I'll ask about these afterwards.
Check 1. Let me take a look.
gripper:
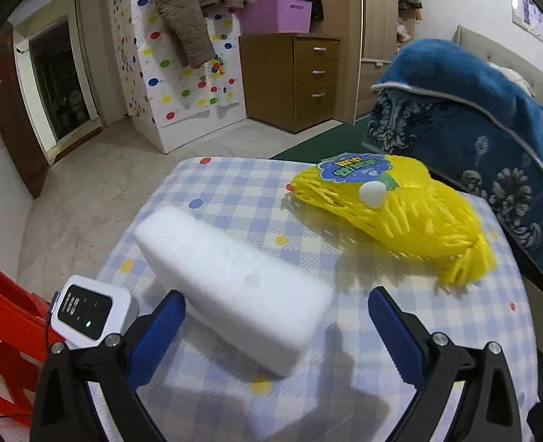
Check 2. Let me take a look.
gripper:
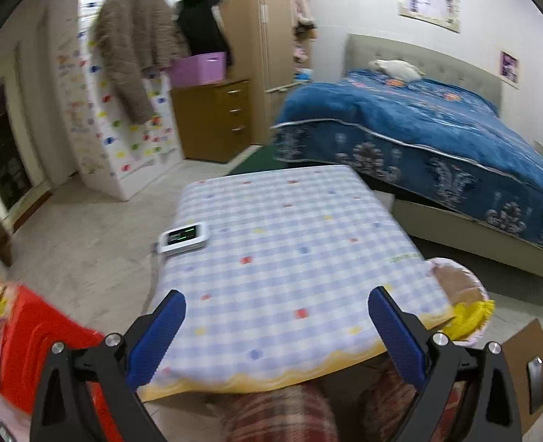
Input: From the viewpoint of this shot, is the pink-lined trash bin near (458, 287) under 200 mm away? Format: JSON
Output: {"value": false}
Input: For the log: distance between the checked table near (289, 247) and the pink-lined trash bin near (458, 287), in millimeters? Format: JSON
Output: {"value_mm": 561}
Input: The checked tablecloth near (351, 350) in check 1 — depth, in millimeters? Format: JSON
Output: {"value_mm": 119}
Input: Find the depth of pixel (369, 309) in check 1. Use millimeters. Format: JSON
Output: {"value_mm": 105}
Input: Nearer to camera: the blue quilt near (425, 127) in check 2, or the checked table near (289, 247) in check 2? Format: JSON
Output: {"value": "checked table"}
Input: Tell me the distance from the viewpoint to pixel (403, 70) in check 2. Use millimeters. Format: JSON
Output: {"value_mm": 1472}
